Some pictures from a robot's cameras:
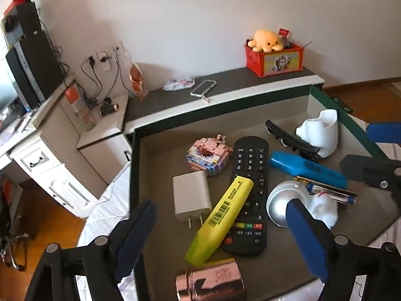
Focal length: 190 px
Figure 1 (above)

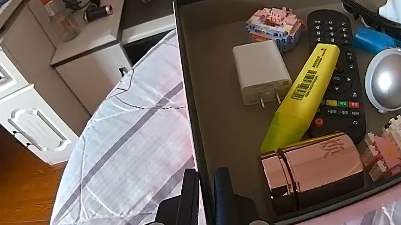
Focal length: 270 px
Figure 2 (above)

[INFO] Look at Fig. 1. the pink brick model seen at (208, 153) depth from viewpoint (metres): 0.238
